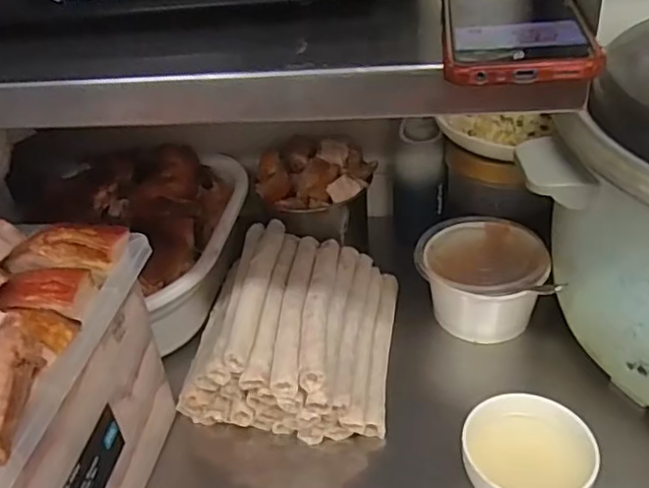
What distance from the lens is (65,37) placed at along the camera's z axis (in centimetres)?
54.7

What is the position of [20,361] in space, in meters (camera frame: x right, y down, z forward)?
(-0.188, 0.073, 0.381)

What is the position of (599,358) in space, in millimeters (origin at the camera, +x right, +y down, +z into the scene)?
(268, 112, 602)

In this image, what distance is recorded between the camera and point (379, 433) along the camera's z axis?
1.958ft

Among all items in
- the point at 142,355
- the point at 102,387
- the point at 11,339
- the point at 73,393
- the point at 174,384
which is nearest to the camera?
the point at 11,339

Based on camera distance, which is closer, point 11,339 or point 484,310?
point 11,339

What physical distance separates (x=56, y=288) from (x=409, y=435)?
1.451 ft

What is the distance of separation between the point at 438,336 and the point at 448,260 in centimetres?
11.3

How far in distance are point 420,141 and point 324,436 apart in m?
0.373

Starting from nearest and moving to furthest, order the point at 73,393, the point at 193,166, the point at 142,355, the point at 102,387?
the point at 73,393 < the point at 102,387 < the point at 142,355 < the point at 193,166

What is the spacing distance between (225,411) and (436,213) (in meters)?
0.386

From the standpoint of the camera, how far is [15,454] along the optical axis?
36.1 centimetres

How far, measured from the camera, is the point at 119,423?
1.698 feet

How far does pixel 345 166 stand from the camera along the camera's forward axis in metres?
0.793

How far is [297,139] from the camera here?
33.27 inches

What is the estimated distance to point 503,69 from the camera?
0.315 m

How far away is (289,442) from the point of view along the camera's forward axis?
61.6cm

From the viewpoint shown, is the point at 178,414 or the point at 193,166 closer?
the point at 178,414

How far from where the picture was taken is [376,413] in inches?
23.72

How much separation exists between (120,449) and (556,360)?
47.0 centimetres

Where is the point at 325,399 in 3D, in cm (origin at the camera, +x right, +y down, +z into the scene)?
(0.1, 13.9, 54.9)

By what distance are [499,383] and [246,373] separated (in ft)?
1.056

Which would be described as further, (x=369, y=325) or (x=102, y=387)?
(x=369, y=325)
